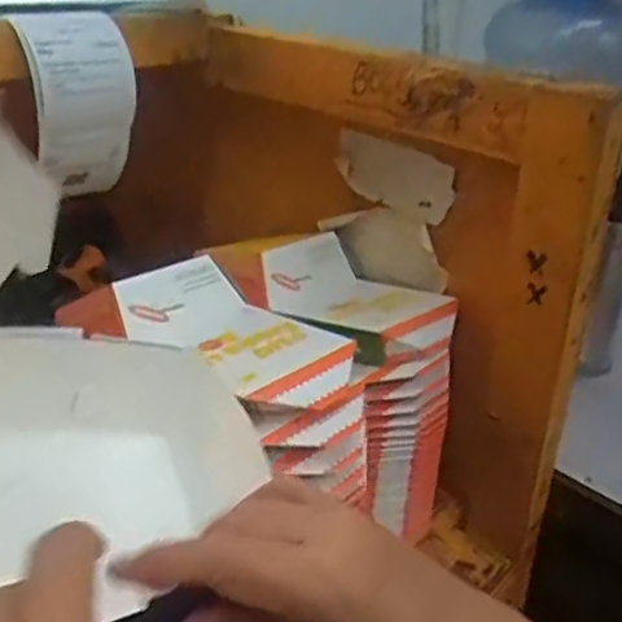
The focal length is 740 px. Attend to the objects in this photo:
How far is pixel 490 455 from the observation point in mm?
632

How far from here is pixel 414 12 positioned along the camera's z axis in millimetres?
1540

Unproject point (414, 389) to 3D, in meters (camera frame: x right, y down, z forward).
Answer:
(0.077, 0.058, 0.551)

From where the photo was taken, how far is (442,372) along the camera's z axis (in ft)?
1.86

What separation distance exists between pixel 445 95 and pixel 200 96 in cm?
28.8

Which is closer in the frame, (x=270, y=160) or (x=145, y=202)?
(x=270, y=160)

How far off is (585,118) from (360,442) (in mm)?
248

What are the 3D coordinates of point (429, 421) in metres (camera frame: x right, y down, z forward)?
(0.091, 0.085, 0.565)

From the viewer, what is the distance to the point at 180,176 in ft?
2.63

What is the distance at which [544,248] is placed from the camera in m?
0.51

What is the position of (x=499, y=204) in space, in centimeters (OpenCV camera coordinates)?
(13.4, -7.6, 52.3)

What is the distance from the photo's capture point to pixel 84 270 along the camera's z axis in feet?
2.80

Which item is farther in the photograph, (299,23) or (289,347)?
(299,23)

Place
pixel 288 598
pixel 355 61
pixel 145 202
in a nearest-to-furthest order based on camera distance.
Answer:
pixel 288 598, pixel 355 61, pixel 145 202

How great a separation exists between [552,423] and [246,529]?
1.222 feet

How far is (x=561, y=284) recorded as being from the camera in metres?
0.51

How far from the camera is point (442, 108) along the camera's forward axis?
1.721 ft

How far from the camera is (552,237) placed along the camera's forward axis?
0.50 meters

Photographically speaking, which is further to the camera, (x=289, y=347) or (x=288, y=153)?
(x=288, y=153)

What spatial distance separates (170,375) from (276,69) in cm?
32.3

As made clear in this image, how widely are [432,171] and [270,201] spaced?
21.2 centimetres

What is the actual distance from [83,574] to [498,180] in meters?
0.40

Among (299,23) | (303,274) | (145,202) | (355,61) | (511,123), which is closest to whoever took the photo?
(511,123)
